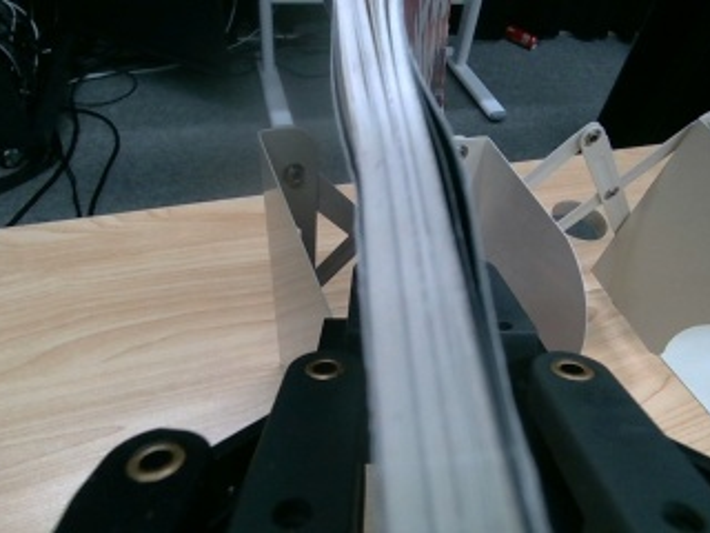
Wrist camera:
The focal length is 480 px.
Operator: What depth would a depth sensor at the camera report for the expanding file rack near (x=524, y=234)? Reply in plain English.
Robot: The camera depth at the expanding file rack near (x=524, y=234) is 0.7ft.
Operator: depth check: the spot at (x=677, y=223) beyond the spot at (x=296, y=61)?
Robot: no
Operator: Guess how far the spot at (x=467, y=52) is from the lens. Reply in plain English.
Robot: The spot at (x=467, y=52) is at a depth of 6.0ft.
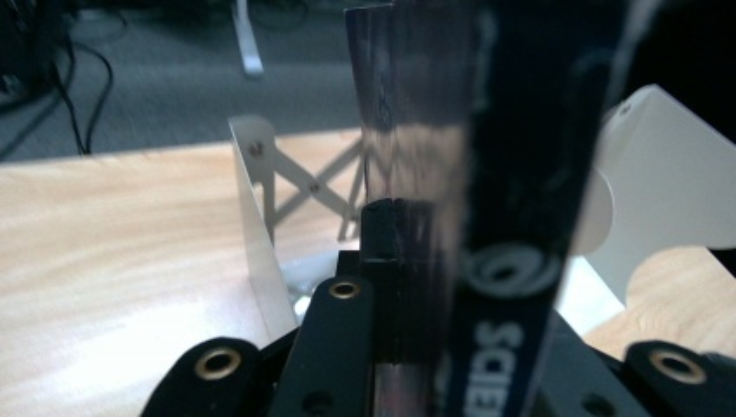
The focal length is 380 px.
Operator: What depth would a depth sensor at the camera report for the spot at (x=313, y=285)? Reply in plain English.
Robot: The camera depth at the spot at (x=313, y=285) is 1.1ft.
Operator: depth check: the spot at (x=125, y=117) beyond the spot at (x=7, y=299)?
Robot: yes
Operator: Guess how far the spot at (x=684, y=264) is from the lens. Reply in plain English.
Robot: The spot at (x=684, y=264) is at a depth of 1.4ft.
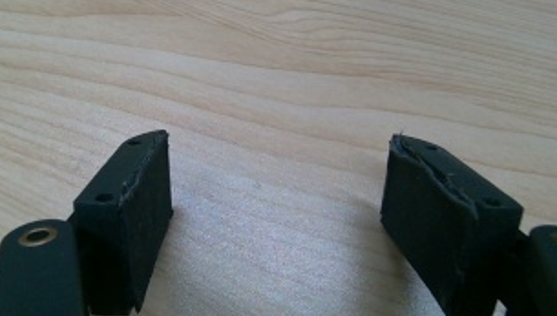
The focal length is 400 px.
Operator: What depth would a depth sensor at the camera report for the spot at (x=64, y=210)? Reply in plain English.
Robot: The camera depth at the spot at (x=64, y=210) is 0.3ft.
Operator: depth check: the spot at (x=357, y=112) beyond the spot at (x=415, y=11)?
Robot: no
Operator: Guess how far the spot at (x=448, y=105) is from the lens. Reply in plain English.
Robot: The spot at (x=448, y=105) is at a depth of 0.5ft.
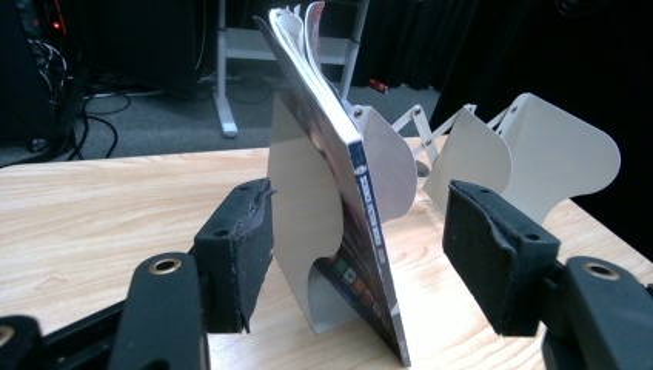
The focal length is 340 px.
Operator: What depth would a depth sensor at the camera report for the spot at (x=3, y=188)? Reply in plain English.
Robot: The camera depth at the spot at (x=3, y=188) is 1.2ft.
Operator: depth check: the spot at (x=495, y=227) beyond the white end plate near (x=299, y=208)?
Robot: no
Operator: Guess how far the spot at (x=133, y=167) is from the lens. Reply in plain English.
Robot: The spot at (x=133, y=167) is at a depth of 1.4ft.
